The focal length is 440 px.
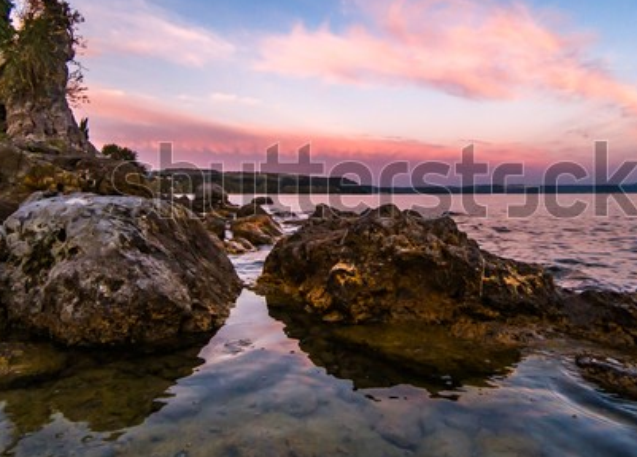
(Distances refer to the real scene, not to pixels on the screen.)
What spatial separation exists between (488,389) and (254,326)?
3540 mm

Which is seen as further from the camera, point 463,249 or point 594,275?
point 594,275

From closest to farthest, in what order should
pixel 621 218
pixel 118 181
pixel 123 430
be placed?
pixel 123 430 → pixel 118 181 → pixel 621 218

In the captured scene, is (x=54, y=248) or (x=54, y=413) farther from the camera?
(x=54, y=248)

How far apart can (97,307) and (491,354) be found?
4992 mm

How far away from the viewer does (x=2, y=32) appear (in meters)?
22.0

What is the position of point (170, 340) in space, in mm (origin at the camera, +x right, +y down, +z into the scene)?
(-1841, 1409, 6035)

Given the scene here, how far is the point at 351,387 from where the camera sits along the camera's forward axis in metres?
4.73

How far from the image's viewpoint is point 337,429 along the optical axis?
3874 mm

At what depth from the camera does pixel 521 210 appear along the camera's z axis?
186 ft

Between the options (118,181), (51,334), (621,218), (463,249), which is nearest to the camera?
(51,334)

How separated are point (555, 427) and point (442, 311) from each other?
3.24 metres

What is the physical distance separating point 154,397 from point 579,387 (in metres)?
4.37

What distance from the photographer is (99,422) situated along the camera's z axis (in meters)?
4.07

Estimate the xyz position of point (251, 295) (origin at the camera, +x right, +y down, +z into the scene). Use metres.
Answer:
(-1.20, 1.25, 8.65)

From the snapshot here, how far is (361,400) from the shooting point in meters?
4.42

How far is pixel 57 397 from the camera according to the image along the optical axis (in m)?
4.54

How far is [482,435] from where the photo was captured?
368 cm

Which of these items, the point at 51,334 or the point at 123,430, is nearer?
the point at 123,430

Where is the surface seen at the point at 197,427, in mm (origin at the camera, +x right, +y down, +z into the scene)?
(-971, 1644, 3950)

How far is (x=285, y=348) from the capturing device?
5946 mm

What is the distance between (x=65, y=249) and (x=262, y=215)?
591 inches

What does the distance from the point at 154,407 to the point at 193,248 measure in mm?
4137
